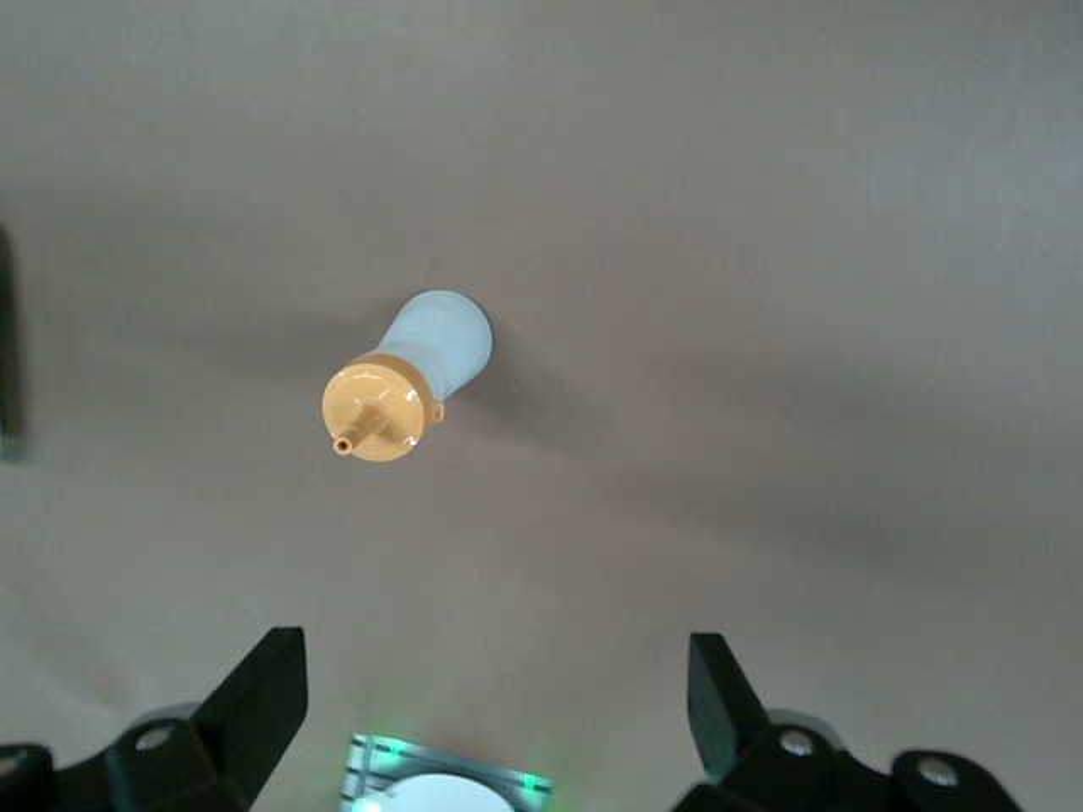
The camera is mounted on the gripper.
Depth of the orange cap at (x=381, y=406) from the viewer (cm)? Around 32 cm.
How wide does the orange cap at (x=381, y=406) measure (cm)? roughly 5 cm
